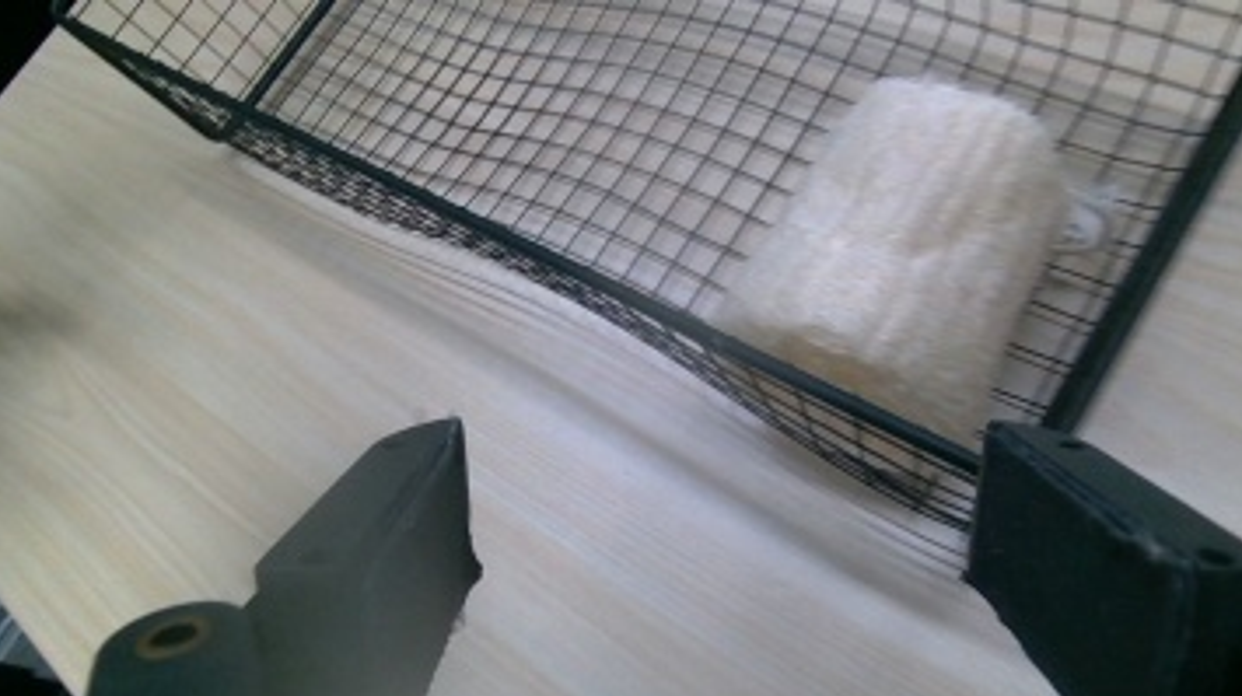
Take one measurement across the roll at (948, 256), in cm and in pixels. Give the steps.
True size ≈ 5.8 cm
Edges: (801, 186), (1031, 296)
Size in pixels = √((1031 - 801)² + (296 - 186)²) = 255 px
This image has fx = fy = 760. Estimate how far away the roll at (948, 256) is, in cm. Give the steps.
Depth = focal length × true size / size in pixels = 760 × 5.8 / 255 = 17.3 cm
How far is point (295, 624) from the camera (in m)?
0.067
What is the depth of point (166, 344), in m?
0.322
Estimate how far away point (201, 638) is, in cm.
6.3
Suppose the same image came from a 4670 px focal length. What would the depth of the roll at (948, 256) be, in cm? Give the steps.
Depth = focal length × true size / size in pixels = 4670 × 5.8 / 255 = 106.2 cm
